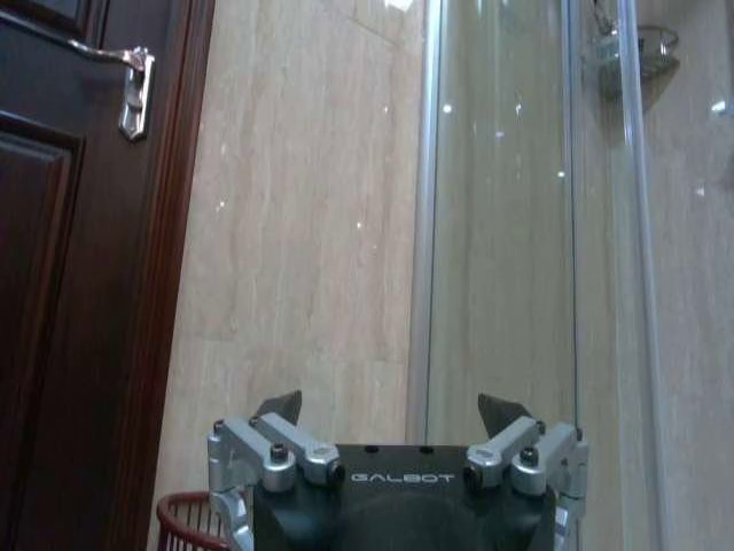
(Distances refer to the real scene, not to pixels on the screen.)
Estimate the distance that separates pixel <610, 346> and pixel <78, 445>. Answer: 144.7 cm
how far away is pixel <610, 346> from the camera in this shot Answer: 125.3 cm
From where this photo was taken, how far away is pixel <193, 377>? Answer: 65.0 cm
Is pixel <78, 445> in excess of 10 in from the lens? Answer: yes
